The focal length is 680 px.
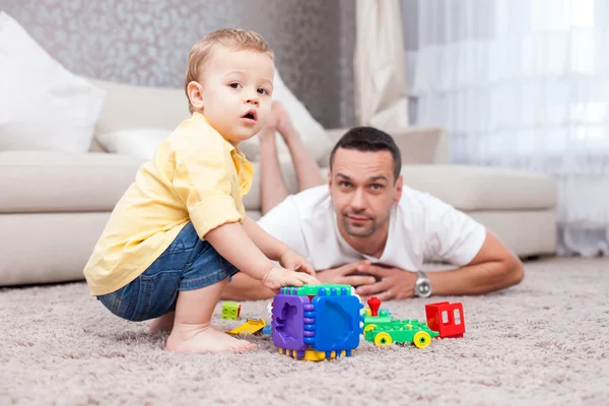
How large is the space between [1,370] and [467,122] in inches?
121

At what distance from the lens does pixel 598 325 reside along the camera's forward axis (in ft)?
4.71

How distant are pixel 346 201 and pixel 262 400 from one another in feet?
3.30

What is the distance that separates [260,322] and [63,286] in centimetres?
101

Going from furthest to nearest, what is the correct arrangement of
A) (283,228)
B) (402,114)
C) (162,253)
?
(402,114), (283,228), (162,253)

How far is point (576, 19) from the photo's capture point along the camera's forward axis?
325 cm

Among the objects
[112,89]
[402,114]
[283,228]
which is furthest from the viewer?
[402,114]

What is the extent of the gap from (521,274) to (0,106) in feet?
6.03

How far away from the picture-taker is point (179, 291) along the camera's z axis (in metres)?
1.19

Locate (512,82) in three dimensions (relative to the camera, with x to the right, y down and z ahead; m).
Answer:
(1.07, -0.62, 3.48)

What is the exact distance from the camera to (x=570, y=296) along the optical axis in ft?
6.30

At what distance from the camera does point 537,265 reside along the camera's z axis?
290 centimetres

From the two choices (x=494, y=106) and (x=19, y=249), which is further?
(x=494, y=106)

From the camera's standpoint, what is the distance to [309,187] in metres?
2.61

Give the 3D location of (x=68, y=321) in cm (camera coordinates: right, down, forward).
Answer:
(-52, 26, 148)

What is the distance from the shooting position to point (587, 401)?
866 millimetres

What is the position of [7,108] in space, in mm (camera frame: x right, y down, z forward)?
(-1050, -336, 2389)

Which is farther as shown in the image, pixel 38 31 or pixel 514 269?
pixel 38 31

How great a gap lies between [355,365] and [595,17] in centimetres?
273

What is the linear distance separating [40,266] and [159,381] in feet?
4.22

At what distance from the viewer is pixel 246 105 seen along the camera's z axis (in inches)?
46.7

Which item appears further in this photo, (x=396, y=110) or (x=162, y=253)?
(x=396, y=110)

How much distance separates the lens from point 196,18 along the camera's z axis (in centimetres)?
375
